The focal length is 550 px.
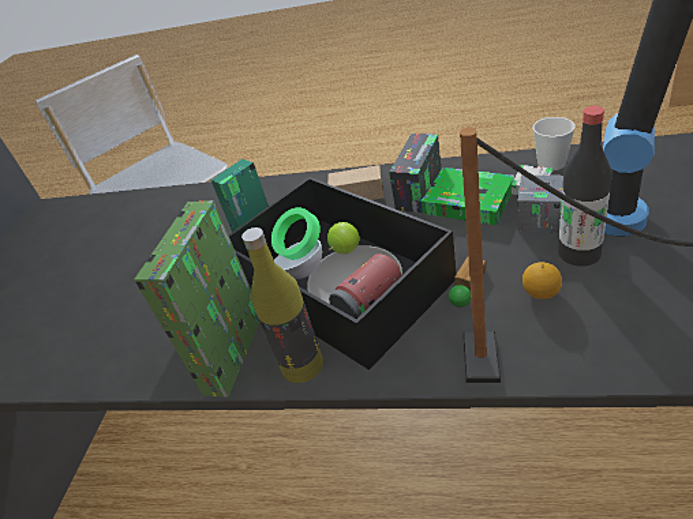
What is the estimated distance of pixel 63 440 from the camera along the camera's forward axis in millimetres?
1696

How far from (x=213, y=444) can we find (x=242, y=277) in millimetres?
935

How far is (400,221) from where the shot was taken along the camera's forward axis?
1.060 meters

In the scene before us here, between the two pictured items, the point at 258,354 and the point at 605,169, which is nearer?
the point at 605,169

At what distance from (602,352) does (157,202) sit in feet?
3.765

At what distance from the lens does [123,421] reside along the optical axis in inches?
73.09

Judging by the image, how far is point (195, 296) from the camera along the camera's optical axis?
2.774 feet

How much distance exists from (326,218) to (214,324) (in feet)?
1.441

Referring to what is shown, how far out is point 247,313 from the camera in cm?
101.8

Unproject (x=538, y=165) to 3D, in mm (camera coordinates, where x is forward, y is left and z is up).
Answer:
(1281, -452, 222)

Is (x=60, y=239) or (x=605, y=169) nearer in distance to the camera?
(x=605, y=169)

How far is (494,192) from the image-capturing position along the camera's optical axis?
1.173 m

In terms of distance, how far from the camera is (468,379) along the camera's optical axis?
0.872 meters

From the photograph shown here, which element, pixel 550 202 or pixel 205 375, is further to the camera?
pixel 550 202

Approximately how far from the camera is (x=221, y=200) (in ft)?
3.927

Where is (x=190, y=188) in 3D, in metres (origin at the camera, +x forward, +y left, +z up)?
(1.508, 0.434, 0.197)

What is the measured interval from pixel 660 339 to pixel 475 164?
473mm
